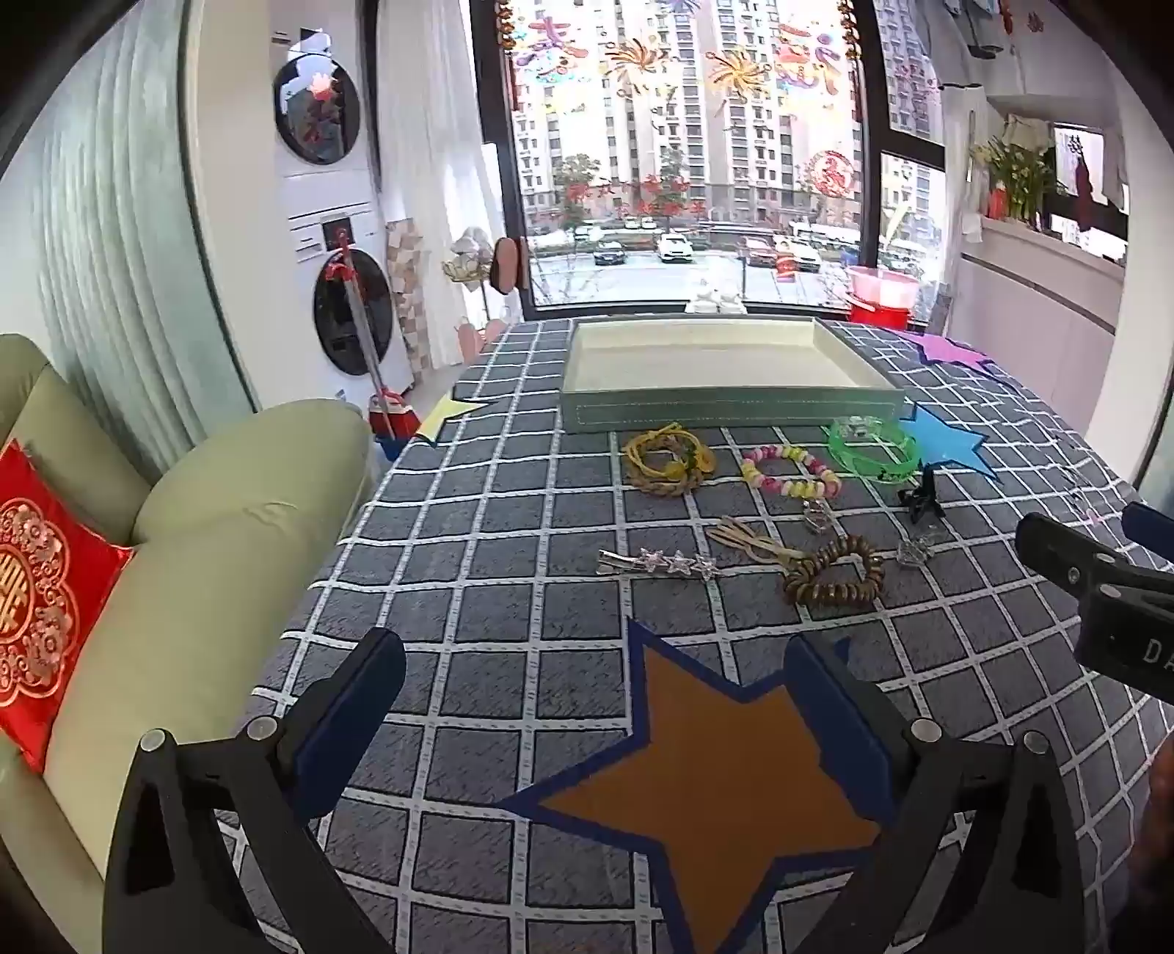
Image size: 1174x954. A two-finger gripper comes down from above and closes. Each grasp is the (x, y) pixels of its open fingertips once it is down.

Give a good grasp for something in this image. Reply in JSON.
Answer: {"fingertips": [[613, 481], [718, 444]]}

